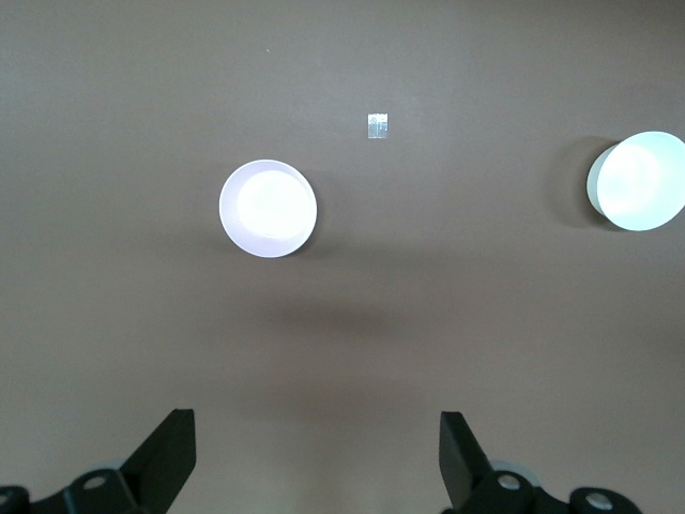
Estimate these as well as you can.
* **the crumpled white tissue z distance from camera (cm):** not visible
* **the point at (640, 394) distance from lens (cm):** 60.9
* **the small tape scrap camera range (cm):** 52.8
